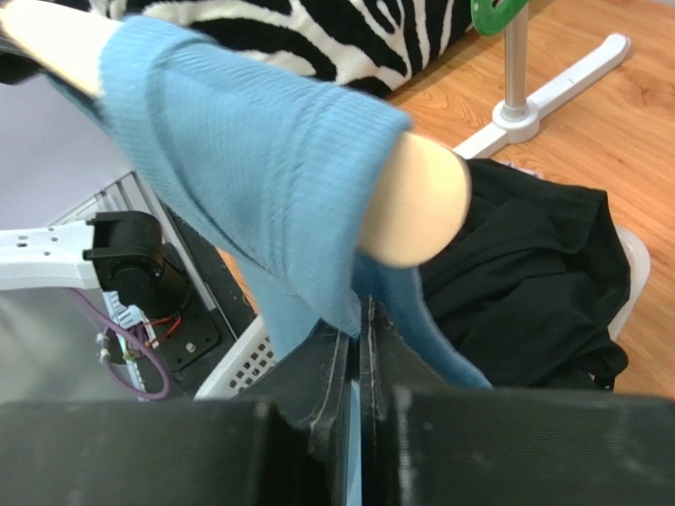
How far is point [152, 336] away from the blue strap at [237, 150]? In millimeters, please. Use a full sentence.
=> The direct distance between point [152, 336] and the blue strap at [237, 150] works out to 573 mm.
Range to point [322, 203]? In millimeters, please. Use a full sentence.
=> Relative to the camera, point [322, 203] sits at a depth of 98 mm.
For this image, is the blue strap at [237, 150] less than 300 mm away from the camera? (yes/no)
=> Yes.
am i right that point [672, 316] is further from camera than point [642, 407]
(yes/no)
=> Yes.
